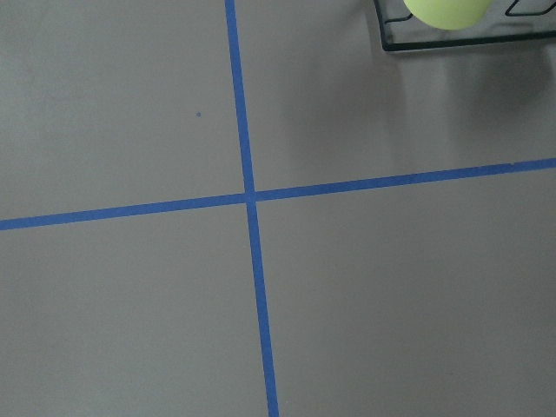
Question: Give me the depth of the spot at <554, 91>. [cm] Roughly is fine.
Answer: About 42 cm.

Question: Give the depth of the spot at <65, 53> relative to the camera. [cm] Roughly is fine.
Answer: About 43 cm.

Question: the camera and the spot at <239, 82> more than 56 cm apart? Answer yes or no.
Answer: No.

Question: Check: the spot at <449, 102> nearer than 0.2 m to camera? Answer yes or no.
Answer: No.

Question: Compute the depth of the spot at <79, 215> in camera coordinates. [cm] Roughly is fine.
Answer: About 42 cm.

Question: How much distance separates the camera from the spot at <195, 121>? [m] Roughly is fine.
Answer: About 0.42 m.

